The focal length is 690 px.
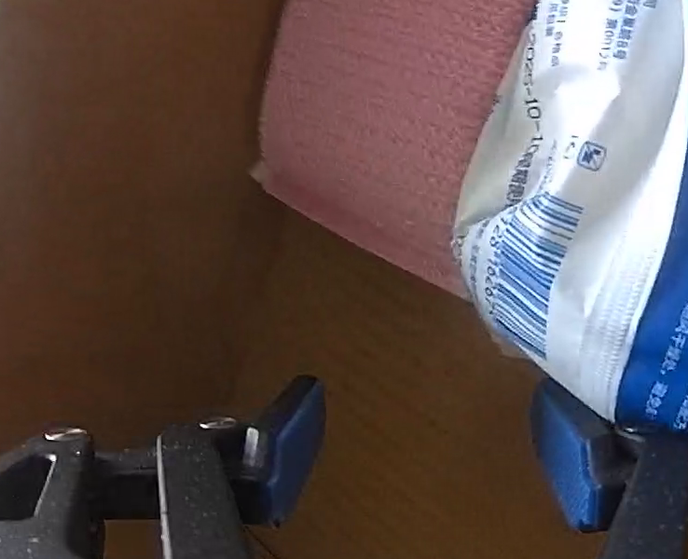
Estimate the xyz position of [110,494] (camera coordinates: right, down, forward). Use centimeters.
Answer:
(-3.3, 3.0, 8.9)

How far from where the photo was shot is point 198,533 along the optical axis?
7.1cm

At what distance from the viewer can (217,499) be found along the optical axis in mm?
78

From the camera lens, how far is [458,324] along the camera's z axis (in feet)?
0.601

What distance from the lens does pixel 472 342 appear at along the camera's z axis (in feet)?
0.592

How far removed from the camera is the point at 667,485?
7.5 cm

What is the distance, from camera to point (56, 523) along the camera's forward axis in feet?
0.230

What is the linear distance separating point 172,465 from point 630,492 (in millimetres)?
57

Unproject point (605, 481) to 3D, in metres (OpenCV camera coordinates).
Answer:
(0.034, 0.028, 0.086)

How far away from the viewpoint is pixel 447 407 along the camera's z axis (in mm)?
184

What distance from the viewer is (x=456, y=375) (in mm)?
183
